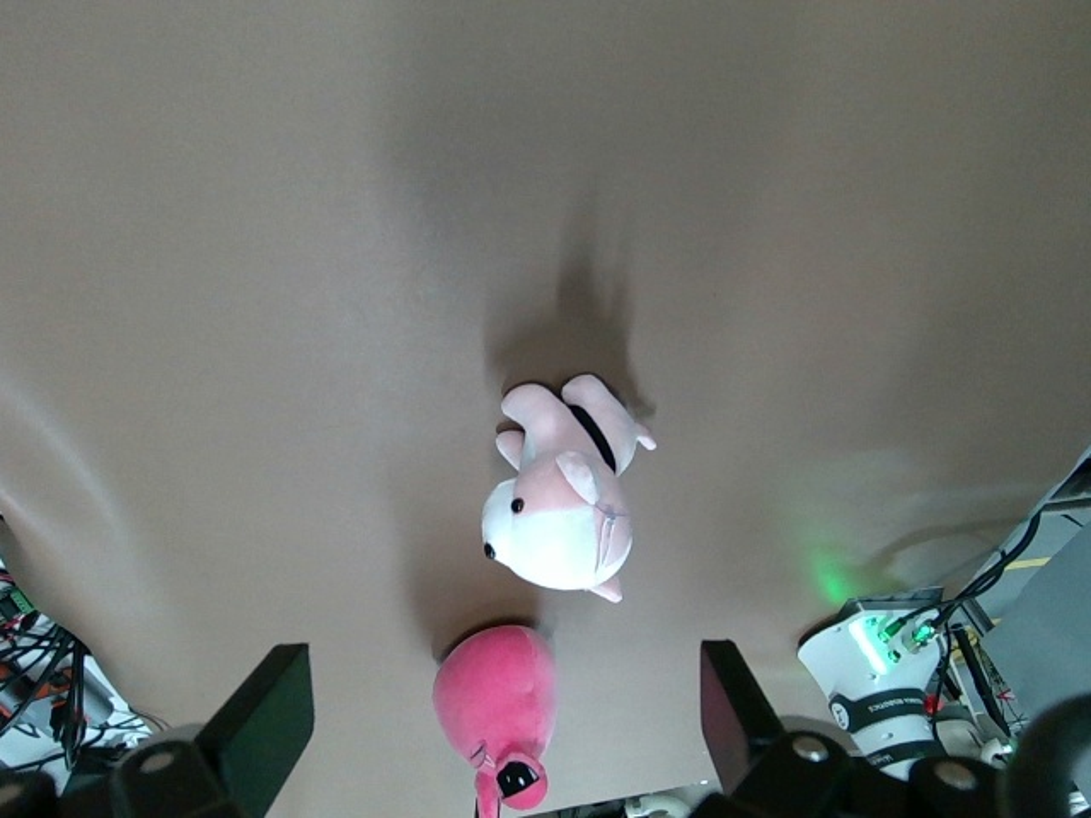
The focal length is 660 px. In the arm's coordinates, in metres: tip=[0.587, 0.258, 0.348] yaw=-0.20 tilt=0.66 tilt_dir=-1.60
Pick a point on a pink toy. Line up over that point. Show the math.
Pink toy: at (554, 524)
Where the gripper would land: (448, 125)
Gap right in the image: about 0.045 m
Gap up in the image: about -0.232 m
Image right, in the arm's axes = (cos(yaw), sin(yaw)) = (cos(-0.20), sin(-0.20)) = (0.980, -0.199)
Image up, in the arm's axes = (-sin(yaw), cos(yaw)) = (0.199, 0.980)
Move = gap right * image right + gap up * image up = 0.045 * (0.980, -0.199) + (-0.232) * (0.199, 0.980) = (-0.002, -0.236) m
Target = tip + move = (0.587, 0.258) + (-0.002, -0.236) = (0.585, 0.022) m
Length of the move = sqrt((-0.002)^2 + (-0.236)^2) = 0.236 m
Lined up already (within 0.02 m)? 0.236 >= 0.02, so no
